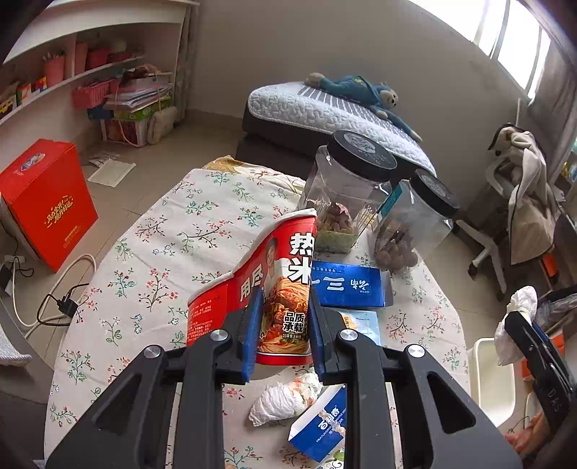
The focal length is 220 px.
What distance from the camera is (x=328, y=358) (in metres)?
0.07

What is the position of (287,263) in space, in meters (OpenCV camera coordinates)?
(0.002, 0.012, 0.112)

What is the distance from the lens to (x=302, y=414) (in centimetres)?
17.3

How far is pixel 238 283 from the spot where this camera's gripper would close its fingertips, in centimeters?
3.6

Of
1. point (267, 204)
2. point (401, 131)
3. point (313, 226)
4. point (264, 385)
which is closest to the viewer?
point (313, 226)

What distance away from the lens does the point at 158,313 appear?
0.717ft

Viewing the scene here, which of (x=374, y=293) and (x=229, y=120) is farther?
(x=229, y=120)

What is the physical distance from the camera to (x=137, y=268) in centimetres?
24.5

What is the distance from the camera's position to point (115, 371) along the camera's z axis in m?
0.15

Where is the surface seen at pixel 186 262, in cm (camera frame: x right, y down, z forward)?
(-12.9, 3.1, 27.3)

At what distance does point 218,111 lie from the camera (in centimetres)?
106.0

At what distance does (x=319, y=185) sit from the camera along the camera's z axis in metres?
0.28

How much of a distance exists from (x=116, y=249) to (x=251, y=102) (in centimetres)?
48.4

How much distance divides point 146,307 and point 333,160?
0.28 meters

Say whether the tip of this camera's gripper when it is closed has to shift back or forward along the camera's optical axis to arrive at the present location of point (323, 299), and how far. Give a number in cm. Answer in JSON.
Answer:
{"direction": "forward", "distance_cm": 11.3}

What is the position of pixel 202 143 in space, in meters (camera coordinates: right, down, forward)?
(-0.399, -0.468, 0.973)

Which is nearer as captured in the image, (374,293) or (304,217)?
(304,217)

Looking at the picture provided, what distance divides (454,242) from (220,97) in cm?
153.9

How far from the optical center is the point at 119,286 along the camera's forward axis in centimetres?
22.0

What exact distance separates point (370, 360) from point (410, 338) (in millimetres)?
291

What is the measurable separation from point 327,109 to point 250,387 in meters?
0.60

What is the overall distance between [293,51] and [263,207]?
93.5 centimetres

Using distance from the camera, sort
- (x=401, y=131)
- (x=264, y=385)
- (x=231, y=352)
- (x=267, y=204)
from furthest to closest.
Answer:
(x=401, y=131), (x=267, y=204), (x=264, y=385), (x=231, y=352)

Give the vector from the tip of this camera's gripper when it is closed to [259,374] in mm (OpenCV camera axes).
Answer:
(-23, 93, 52)

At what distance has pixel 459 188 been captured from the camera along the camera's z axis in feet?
3.54

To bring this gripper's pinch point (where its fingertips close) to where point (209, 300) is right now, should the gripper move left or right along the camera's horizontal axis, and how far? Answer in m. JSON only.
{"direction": "left", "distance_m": 0.057}

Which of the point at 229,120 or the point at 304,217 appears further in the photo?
the point at 229,120
